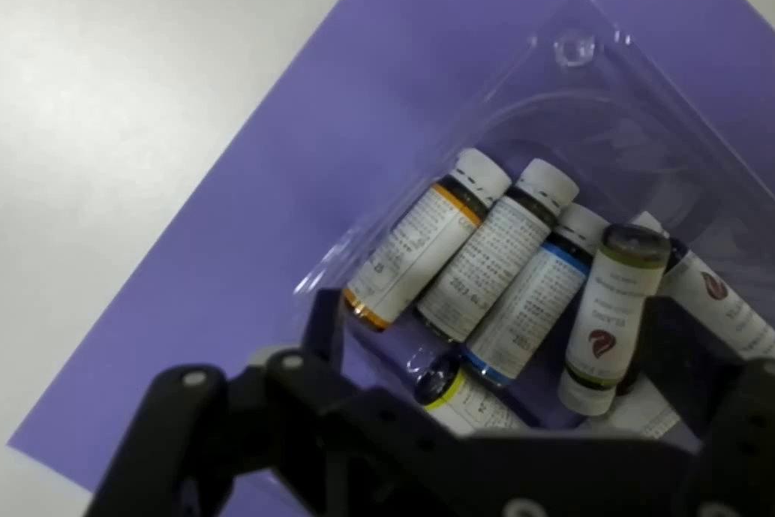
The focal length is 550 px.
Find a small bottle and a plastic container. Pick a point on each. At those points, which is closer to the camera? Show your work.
Small bottle: pixel (446, 215), depth ~ 20.3 cm
Plastic container: pixel (583, 109), depth ~ 22.6 cm
Comparison: 20.3 < 22.6
Closer: small bottle
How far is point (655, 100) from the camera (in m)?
0.228
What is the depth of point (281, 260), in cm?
22.7
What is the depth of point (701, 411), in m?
0.130
